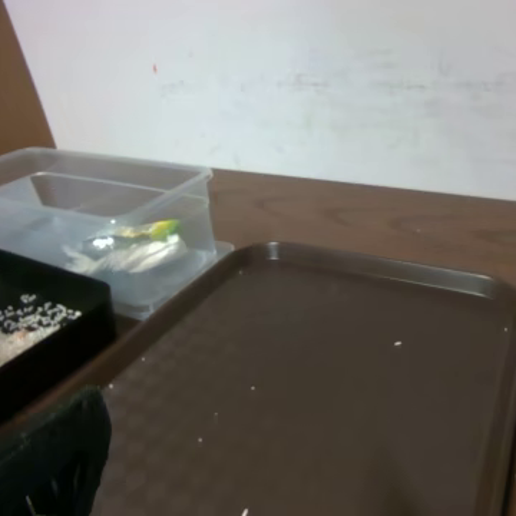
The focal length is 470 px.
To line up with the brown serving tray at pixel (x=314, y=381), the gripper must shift left.
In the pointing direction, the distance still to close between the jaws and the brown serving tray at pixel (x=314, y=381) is 7.8 inches.
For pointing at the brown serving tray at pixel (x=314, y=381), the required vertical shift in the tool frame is down.
